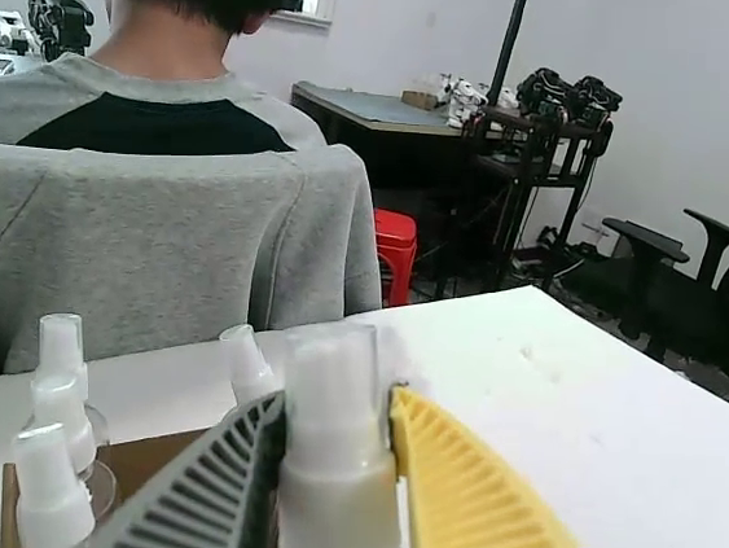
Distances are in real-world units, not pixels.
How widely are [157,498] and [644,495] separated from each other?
50.1cm

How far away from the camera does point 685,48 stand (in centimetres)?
237.0

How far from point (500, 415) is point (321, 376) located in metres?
0.462

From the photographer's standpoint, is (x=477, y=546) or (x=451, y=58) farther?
(x=451, y=58)

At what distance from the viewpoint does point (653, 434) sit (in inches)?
22.10

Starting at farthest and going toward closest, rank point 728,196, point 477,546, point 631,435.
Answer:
point 728,196 > point 631,435 > point 477,546

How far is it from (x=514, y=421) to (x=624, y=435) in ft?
0.362

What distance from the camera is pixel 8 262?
1.527 feet

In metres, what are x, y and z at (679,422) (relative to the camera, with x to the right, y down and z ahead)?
(0.313, 0.148, 0.586)

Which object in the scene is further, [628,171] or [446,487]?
[628,171]

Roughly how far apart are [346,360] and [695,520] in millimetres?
484

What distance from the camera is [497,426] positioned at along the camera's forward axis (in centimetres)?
52.4

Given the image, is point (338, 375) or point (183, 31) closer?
point (338, 375)

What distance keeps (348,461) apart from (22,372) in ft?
1.648

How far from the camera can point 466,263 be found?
223.8 cm

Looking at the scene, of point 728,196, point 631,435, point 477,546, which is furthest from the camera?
point 728,196

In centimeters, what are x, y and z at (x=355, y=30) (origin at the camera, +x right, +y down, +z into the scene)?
(-4.1, -109.9, 265.9)

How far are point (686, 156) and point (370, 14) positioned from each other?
1.477m

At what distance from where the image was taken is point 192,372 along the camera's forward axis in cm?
54.0

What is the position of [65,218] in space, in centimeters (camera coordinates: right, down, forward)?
(-23.7, -4.4, 46.3)

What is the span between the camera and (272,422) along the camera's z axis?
4.34 inches

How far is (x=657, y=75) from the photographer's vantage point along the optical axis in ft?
8.129

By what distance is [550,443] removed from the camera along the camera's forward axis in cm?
51.3
